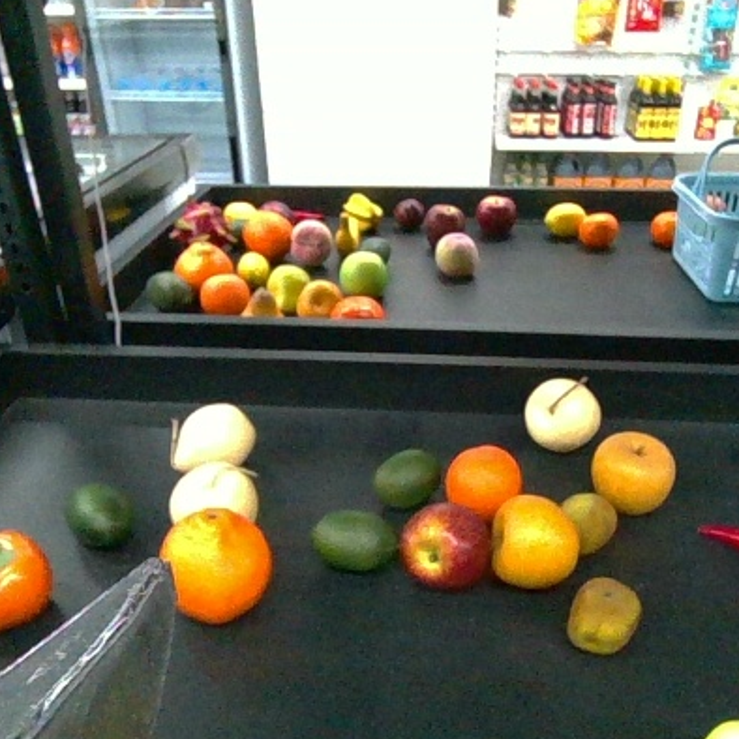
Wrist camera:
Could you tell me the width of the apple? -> Around 8.3 centimetres across.
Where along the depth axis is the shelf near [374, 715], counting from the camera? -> That's 58.4 centimetres.
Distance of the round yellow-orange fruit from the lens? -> I'd say 67.6 centimetres.
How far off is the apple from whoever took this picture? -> Looks like 67.5 centimetres.
